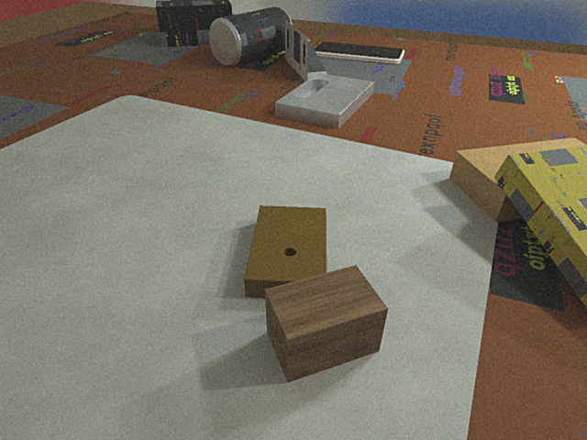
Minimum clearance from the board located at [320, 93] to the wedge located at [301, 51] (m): 0.006 m
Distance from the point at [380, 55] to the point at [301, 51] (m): 0.148 m
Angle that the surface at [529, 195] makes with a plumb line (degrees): 0°
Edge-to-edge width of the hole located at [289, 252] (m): 0.008 m
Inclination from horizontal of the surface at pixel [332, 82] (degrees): 1°
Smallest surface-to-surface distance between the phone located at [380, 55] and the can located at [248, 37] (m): 0.034 m
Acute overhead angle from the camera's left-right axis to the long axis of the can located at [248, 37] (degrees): 50°
